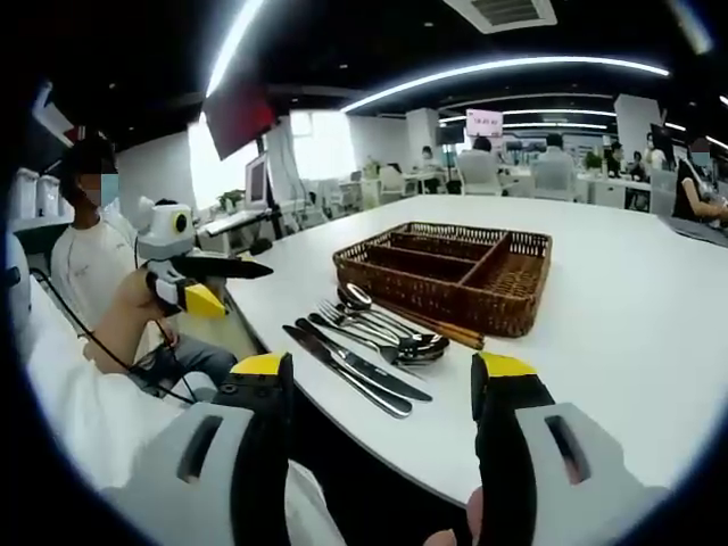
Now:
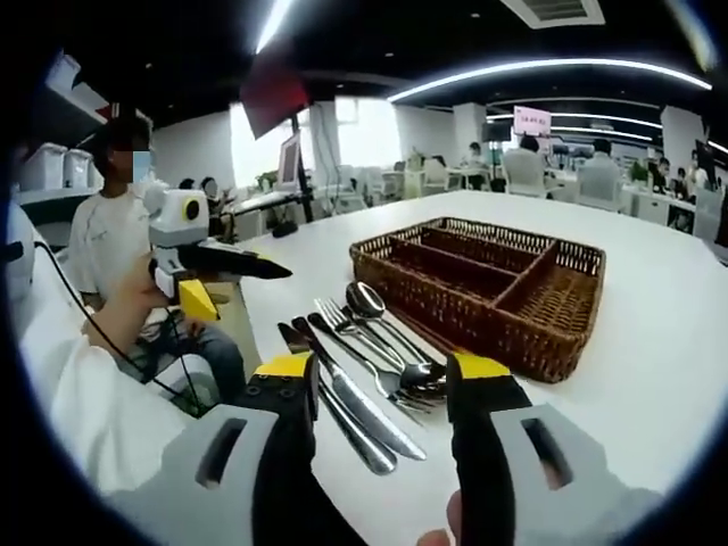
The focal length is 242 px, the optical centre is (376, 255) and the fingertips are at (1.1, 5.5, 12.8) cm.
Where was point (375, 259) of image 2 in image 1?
[358, 263]
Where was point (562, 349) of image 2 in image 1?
[518, 309]
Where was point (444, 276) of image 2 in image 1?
[414, 271]
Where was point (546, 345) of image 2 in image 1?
[504, 307]
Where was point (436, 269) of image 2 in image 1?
[407, 265]
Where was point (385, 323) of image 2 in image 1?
[375, 312]
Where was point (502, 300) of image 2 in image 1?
[465, 282]
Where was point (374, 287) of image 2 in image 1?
[360, 286]
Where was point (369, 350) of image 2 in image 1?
[367, 334]
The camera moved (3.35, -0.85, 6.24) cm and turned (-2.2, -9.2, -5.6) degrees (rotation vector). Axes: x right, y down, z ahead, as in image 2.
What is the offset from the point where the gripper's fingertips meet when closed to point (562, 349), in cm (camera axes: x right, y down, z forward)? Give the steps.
Same point in image 1: (518, 309)
Lens distortion: too large to triangulate
Depth ≈ 13.7 cm
Right of the camera ≈ 14.7 cm
Down from the camera ≈ 7.4 cm
From the fingertips = (right, down, depth) - fingertips = (14.7, 7.4, 13.7) - (1.1, 5.5, 12.8) = (13.6, 1.9, 0.9) cm
Between the fingers? no
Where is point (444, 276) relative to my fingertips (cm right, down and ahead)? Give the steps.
Same point in image 1: (414, 271)
Lens distortion: too large to triangulate
Depth ≈ 33.9 cm
Right of the camera ≈ 9.8 cm
Down from the camera ≈ 3.1 cm
From the fingertips = (right, down, depth) - fingertips = (9.8, 3.1, 33.9) - (1.1, 5.5, 12.8) = (8.7, -2.4, 21.1) cm
Between the fingers? no
